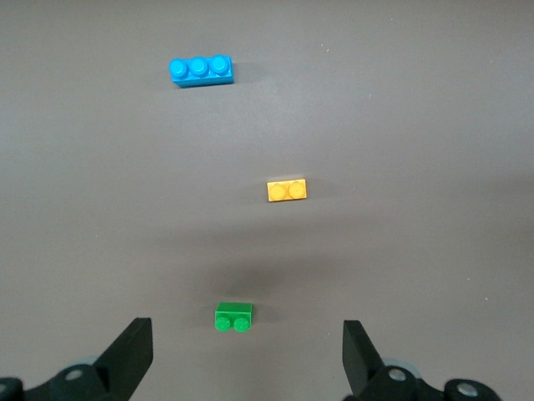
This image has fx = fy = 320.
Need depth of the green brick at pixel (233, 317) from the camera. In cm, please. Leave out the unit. 56.0
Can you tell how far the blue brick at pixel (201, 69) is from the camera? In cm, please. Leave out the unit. 48.5
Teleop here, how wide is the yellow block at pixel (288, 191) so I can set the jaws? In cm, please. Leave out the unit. 3.3
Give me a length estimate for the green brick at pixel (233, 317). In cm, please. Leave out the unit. 6.5
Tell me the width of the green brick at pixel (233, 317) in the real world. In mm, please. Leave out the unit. 44
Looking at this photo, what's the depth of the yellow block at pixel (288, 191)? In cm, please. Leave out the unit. 52.8
